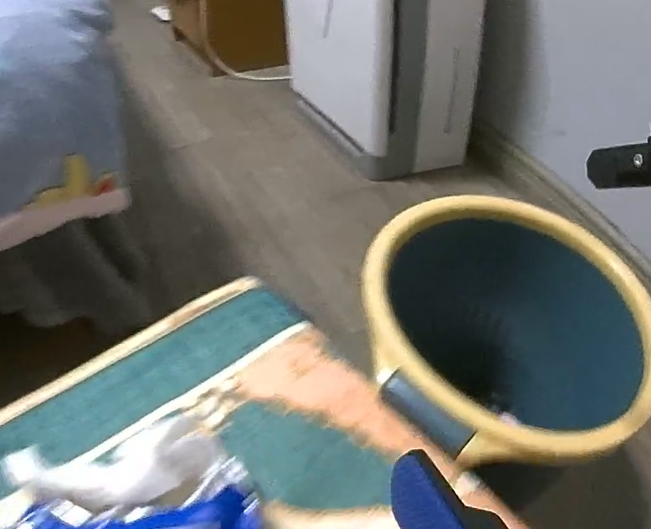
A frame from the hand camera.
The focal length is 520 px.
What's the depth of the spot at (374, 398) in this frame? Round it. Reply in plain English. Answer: Depth: 34 cm.
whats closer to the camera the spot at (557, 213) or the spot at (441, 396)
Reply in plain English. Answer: The spot at (441, 396) is in front.
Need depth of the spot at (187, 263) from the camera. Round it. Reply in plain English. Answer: Estimated at 78 cm.
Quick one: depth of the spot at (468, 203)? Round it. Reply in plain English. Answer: Roughly 46 cm.
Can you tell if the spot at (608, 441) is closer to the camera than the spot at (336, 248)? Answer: Yep.
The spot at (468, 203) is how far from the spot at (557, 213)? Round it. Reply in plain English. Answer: Just about 54 cm.
